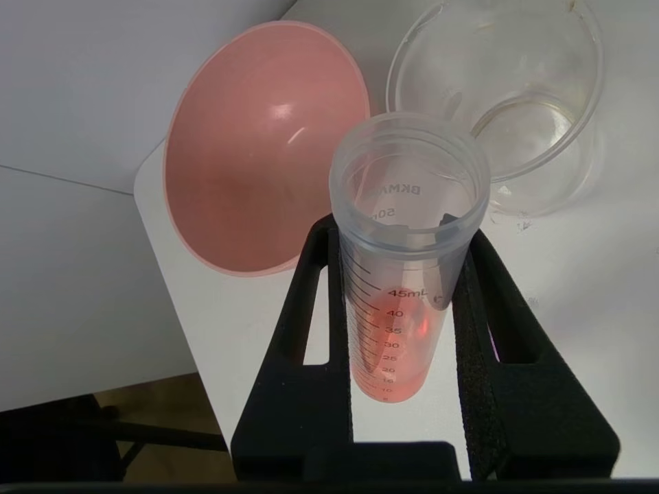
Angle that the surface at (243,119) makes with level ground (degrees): 52
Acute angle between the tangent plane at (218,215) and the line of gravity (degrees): 20
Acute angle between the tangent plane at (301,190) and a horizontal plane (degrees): 3
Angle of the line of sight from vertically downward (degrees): 31
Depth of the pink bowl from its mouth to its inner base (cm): 6.6
